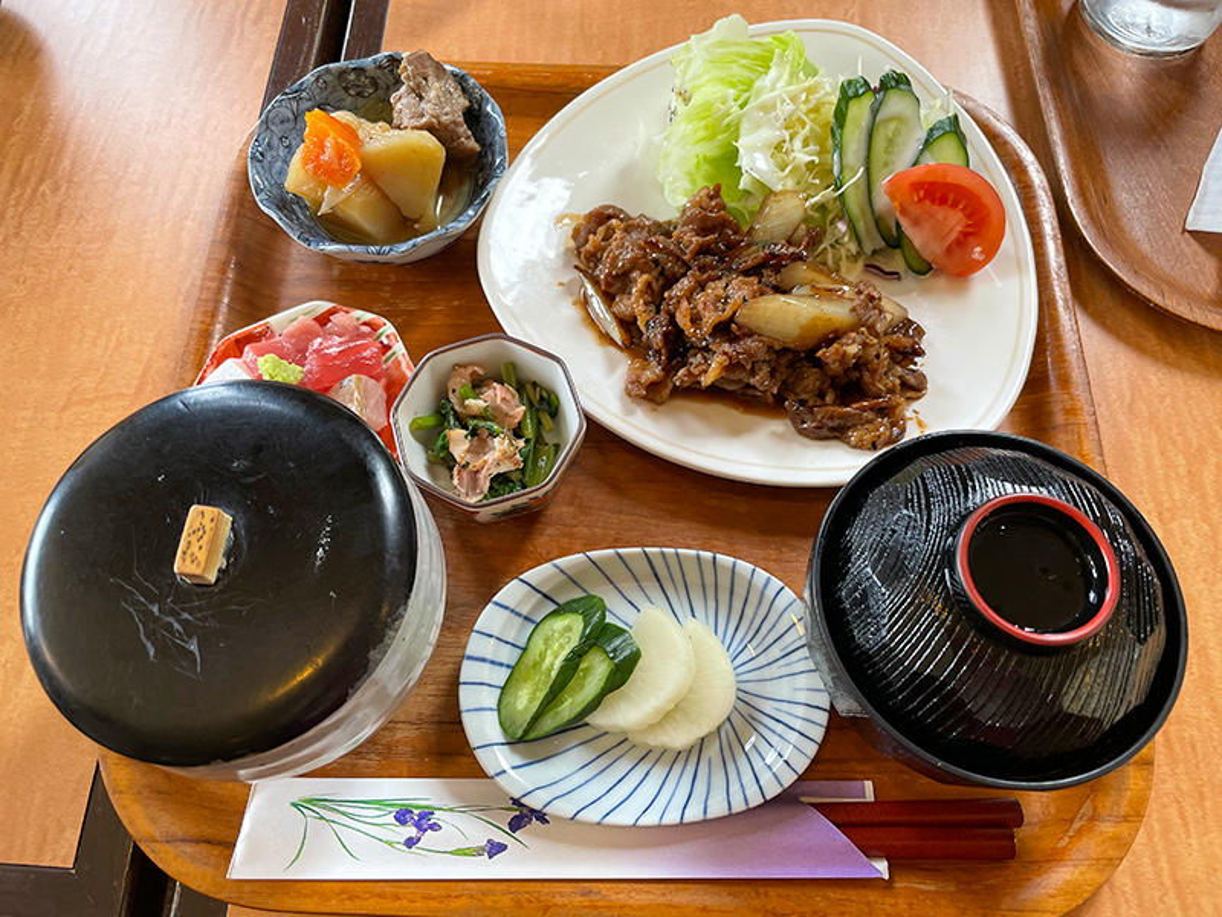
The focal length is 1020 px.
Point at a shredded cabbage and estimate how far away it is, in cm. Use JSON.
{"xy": [753, 129], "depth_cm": 40.8}
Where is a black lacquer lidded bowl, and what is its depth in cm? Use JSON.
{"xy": [269, 596], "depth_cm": 25.5}
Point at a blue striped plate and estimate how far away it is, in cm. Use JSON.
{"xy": [617, 761], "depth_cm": 30.5}
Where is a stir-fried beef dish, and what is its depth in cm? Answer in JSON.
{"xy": [711, 336], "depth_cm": 36.6}
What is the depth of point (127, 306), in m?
0.428
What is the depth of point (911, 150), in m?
0.401
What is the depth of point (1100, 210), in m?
0.408
